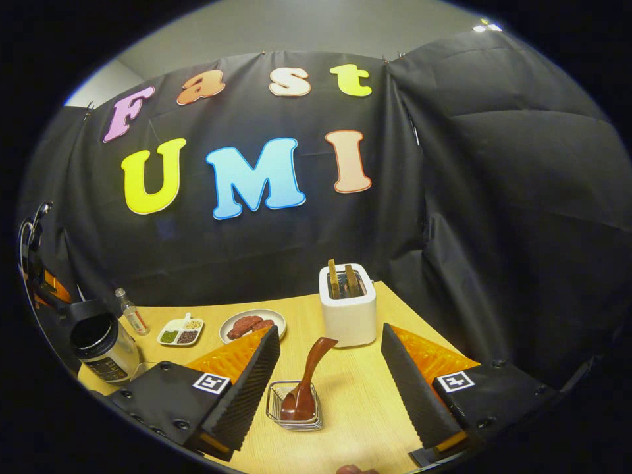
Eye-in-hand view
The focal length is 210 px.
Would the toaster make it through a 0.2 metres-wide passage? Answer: yes
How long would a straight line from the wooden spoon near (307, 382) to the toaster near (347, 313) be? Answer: 0.20 metres
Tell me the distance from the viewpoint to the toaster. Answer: 0.42 metres
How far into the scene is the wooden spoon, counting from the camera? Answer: 0.24 metres
